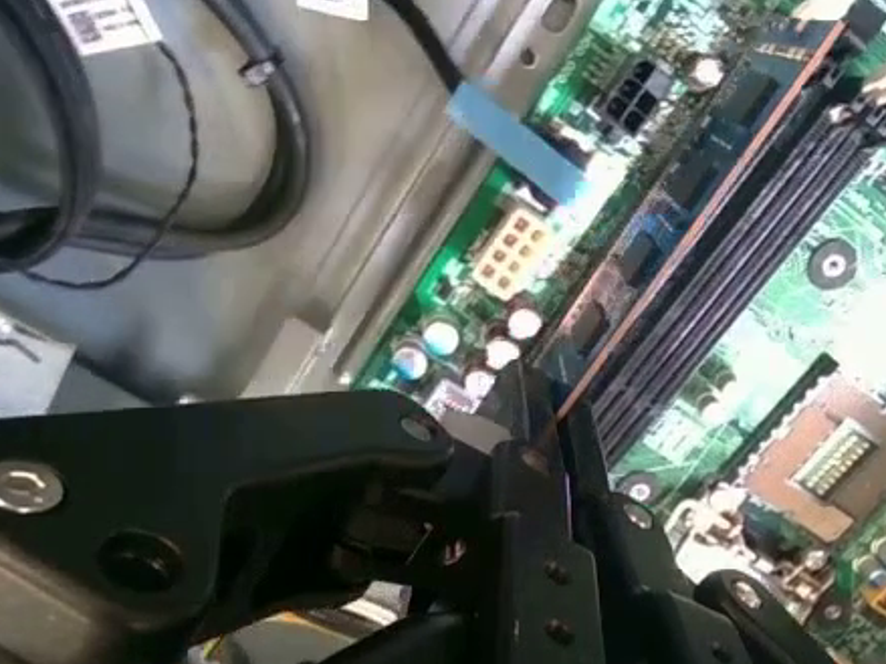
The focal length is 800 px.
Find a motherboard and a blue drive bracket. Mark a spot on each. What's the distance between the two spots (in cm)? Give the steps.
Motherboard: pixel (840, 289), depth ≈ 19.3 cm
Blue drive bracket: pixel (473, 107), depth ≈ 15.9 cm
Gap in the image plane ≈ 9.3 cm
Depth gap = 19.3 - 15.9 = 3.4 cm
Total distance = sqrt(gap in the image plane^2 + depth gap^2) = sqrt(9.3^2 + 3.4^2) = 9.9 cm
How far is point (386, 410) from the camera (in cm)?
11.1
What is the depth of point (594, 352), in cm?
15.1
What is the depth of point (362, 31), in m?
0.177
